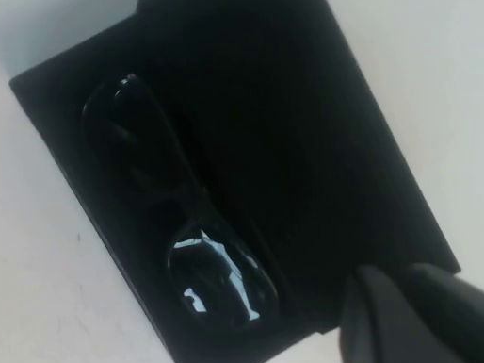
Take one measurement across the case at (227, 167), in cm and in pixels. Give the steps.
Real size ~ 13.2 cm
Endpoints: (100, 233), (372, 94)
Size in the image = sqrt((372 - 100)**2 + (233 - 94)**2) = 305 px
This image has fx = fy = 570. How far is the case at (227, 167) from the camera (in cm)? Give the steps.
Depth = focal length * real size / size in the image = 570 * 13.2 / 305 = 24.7 cm
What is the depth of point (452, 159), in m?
0.30
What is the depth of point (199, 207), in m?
0.26
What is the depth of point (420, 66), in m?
0.30
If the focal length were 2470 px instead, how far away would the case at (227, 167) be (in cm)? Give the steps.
Depth = focal length * real size / size in the image = 2470 * 13.2 / 305 = 106.9 cm
